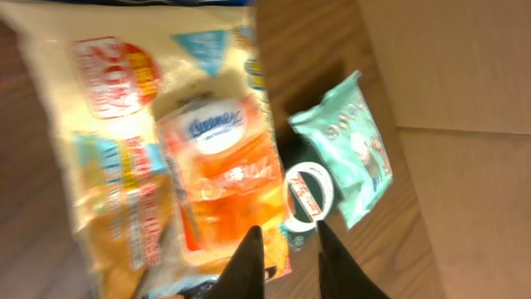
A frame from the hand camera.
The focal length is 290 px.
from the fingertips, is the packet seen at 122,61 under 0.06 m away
No.
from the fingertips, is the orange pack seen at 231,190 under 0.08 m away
Yes.
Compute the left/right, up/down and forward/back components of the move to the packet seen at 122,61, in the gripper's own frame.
0.078 m to the left, 0.049 m up and 0.071 m forward.
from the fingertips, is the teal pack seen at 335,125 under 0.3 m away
Yes.
